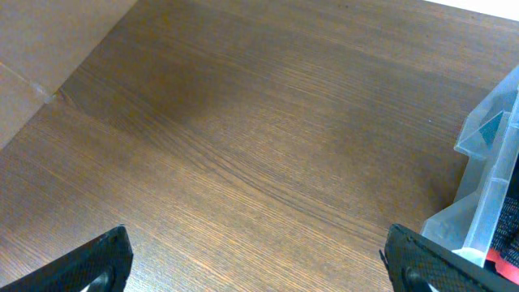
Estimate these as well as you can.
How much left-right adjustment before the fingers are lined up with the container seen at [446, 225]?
The side-to-side move that centers the gripper on the container seen at [446, 225] is 18.3 cm to the right.
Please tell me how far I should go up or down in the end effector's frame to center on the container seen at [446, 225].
For the arm to point straight at the container seen at [446, 225], its up/down shift in the end effector's frame is 11.1 cm down.
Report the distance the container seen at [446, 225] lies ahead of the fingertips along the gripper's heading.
The remaining forward travel before the fingers are even with the container seen at [446, 225] is 12.6 cm.
